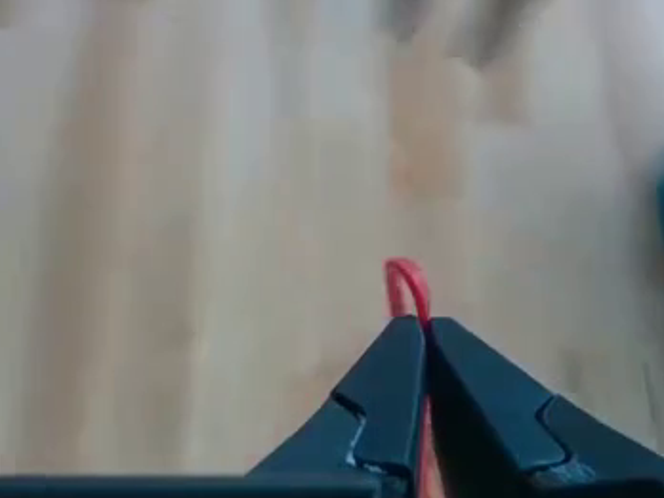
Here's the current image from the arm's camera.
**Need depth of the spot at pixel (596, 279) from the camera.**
31.9 cm.

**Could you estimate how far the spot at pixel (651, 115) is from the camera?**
35.6 cm.

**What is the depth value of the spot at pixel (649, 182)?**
34.1 cm.

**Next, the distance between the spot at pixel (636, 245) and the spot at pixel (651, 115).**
8.7 cm.

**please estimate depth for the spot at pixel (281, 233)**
31.6 cm.

